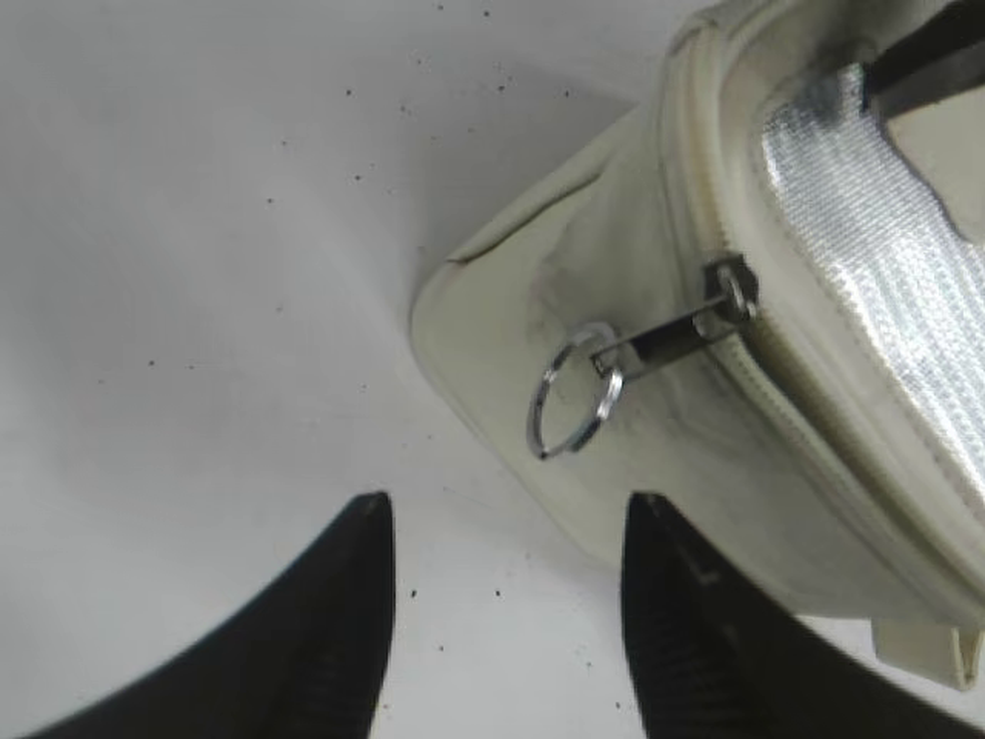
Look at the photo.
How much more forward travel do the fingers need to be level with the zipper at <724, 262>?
The zipper at <724, 262> lies ahead of the gripper tips, along the gripper axis, by 3.0 cm.
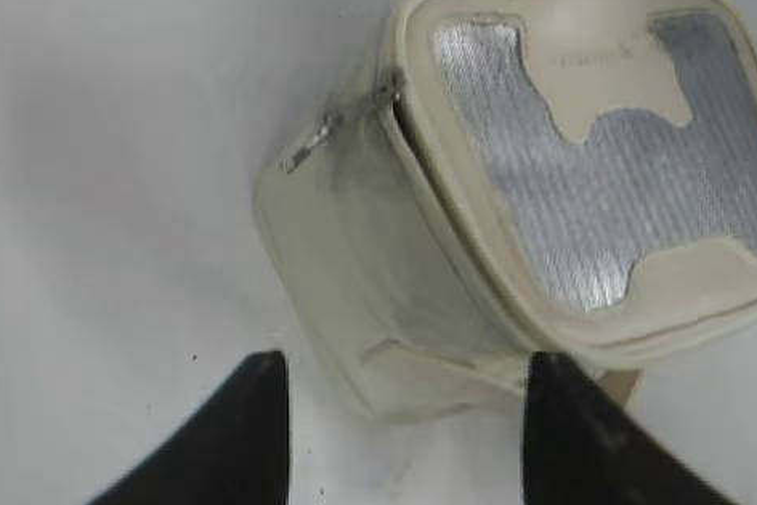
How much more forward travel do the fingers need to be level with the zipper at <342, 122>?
The zipper at <342, 122> lies ahead of the gripper tips, along the gripper axis, by 16.6 cm.
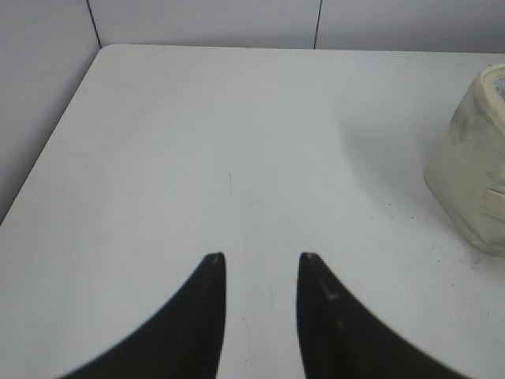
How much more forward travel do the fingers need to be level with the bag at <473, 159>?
The bag at <473, 159> lies ahead of the gripper tips, along the gripper axis, by 26.1 cm.
